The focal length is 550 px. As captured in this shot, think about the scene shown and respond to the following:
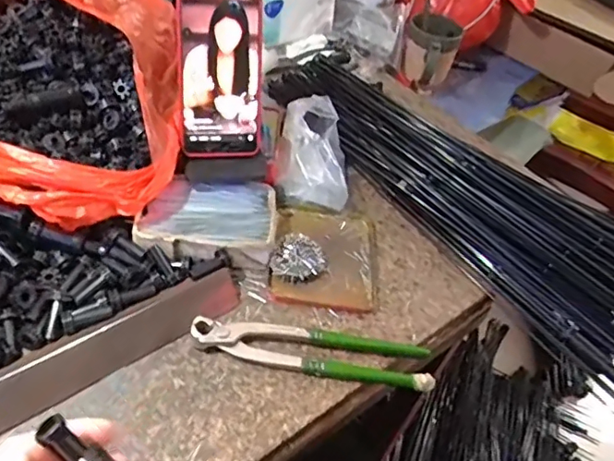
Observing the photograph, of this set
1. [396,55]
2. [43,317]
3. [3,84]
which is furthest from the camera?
[396,55]

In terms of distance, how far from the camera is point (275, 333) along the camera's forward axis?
464 mm

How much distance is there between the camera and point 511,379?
4.353 feet

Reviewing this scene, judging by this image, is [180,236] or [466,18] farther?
[466,18]

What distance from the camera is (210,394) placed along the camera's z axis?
0.427 metres

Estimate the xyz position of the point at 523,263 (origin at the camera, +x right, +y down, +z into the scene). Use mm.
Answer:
(212, 32, 549)

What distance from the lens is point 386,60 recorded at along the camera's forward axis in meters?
0.829

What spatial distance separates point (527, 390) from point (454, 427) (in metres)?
0.338

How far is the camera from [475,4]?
92.1 centimetres

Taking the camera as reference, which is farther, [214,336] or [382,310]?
[382,310]

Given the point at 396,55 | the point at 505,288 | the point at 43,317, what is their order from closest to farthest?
the point at 43,317 < the point at 505,288 < the point at 396,55

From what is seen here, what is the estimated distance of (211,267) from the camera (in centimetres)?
48.1

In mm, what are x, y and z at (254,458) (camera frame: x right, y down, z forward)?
(-39, 165, 401)

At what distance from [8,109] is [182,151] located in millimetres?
154

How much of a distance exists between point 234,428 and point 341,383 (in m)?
0.094

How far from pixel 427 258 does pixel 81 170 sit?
0.345 meters

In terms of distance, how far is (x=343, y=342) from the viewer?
0.467 meters

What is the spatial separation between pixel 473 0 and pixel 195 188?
2.126 ft

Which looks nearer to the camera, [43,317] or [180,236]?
[43,317]

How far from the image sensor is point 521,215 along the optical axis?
56.7cm

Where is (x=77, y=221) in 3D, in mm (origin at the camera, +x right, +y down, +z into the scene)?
(-198, -8, 459)

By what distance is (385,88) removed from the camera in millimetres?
795

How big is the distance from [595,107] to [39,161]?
1.090m
